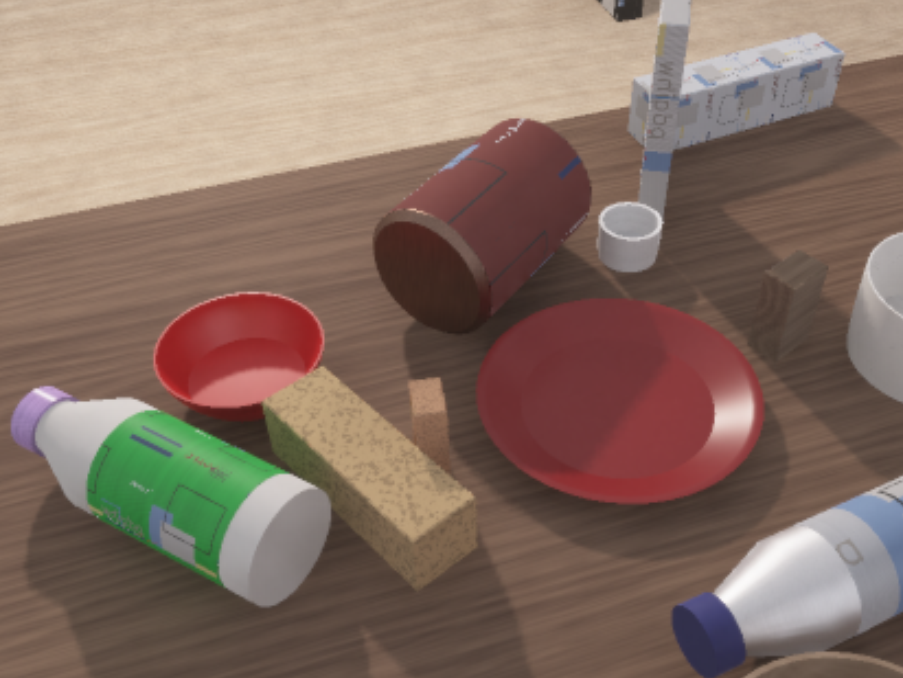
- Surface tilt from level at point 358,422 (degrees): 0 degrees
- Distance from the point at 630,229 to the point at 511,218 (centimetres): 11 centimeters
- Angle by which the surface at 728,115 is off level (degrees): 90 degrees
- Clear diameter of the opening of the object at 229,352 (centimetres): 8 centimeters
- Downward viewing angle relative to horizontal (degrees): 42 degrees
